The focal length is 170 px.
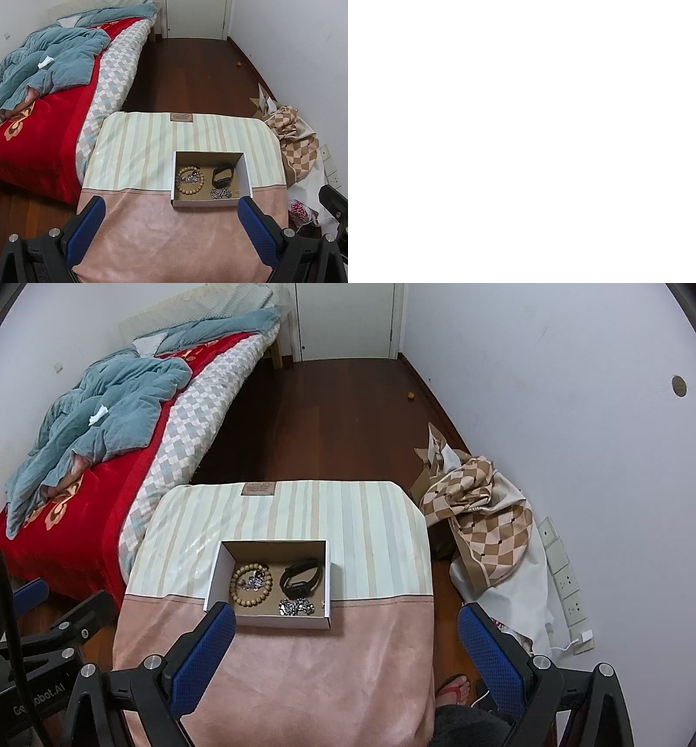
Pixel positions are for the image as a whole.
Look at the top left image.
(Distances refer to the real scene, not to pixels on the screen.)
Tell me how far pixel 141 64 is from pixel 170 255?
173.3cm

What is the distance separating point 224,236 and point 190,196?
0.14m

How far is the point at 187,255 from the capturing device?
0.32m

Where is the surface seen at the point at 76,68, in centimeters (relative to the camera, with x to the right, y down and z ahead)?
(-42.4, -32.5, 59.5)

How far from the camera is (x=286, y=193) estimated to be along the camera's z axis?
40.4 cm

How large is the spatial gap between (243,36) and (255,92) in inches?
33.06

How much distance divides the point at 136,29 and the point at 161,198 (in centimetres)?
126.7

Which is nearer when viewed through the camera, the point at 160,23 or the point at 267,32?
the point at 267,32

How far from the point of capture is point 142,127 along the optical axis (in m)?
0.53

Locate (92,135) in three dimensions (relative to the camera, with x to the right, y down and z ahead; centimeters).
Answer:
(-26.3, -2.3, 49.8)

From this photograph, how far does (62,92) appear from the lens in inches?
23.39

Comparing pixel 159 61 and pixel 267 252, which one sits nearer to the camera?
pixel 267 252

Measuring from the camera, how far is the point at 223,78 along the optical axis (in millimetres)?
1474

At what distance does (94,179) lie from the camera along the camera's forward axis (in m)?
0.43

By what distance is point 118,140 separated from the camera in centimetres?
50.4

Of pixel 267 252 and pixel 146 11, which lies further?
pixel 146 11

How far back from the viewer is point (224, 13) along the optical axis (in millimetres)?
1704
